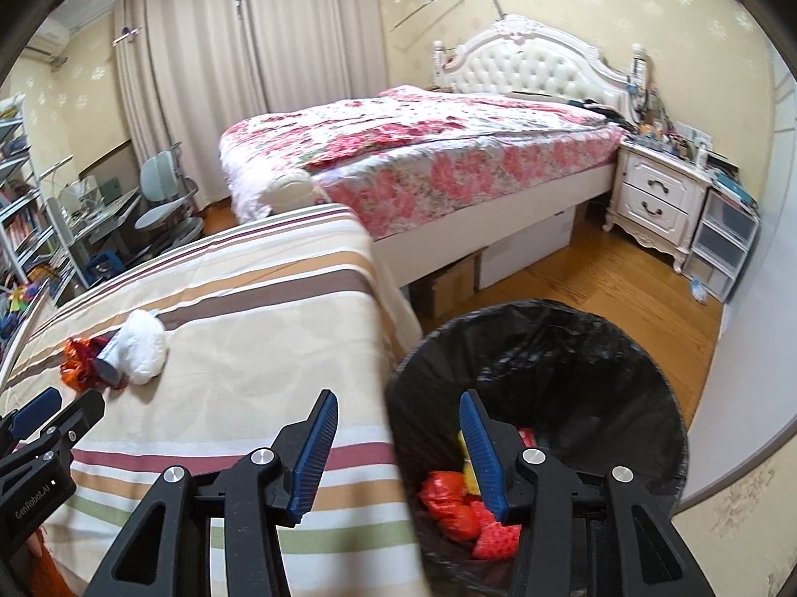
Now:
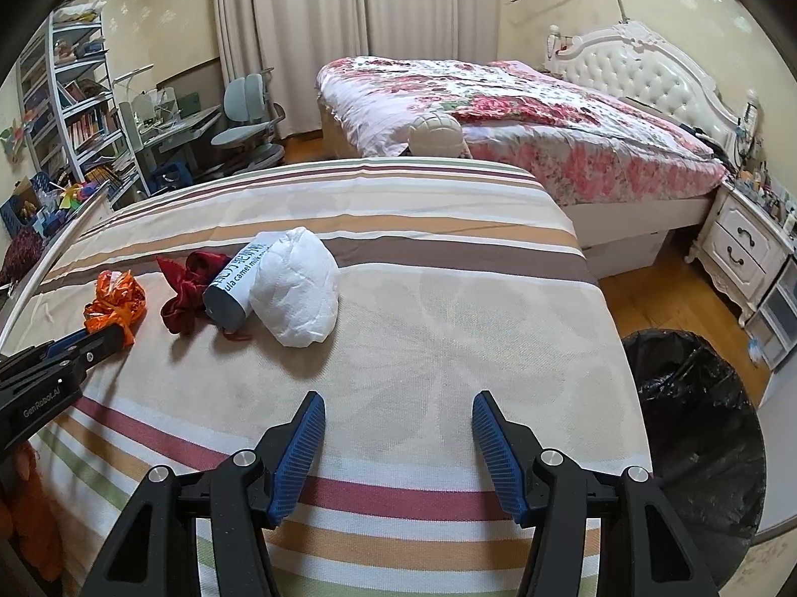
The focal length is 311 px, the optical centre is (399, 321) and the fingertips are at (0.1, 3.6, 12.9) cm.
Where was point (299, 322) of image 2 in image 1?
[135, 367]
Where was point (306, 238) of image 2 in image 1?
[137, 315]
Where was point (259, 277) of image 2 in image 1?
[118, 346]
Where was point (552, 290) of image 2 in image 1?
[306, 307]
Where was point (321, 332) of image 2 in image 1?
[148, 371]
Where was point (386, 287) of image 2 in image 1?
[194, 335]
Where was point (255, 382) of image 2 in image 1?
[127, 408]
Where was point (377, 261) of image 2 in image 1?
[195, 318]
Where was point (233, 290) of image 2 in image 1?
[107, 358]
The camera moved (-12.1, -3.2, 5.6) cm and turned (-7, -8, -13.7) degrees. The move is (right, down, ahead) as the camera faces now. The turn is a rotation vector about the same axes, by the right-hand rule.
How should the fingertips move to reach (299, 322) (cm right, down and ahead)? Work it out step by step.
In image 1: (135, 367)
Lens distortion: too large to triangulate
Depth by eye ≈ 13.1 cm
Right of the camera ≈ -4.4 cm
Down from the camera ≈ 0.0 cm
Offset = (right, down, depth) - fingertips = (-4.4, 0.0, 13.1) - (0.1, 3.6, 12.9) = (-4.5, -3.6, 0.2) cm
If I closed now, would that point be between the fingertips? no
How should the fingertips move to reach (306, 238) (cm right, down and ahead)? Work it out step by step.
In image 1: (137, 315)
Lens distortion: too large to triangulate
Depth by eye ≈ 14.0 cm
Right of the camera ≈ -4.5 cm
Down from the camera ≈ -4.0 cm
Offset = (right, down, depth) - fingertips = (-4.5, -4.0, 14.0) - (0.1, 3.6, 12.9) = (-4.6, -7.6, 1.1) cm
If I closed now, would that point be between the fingertips? no
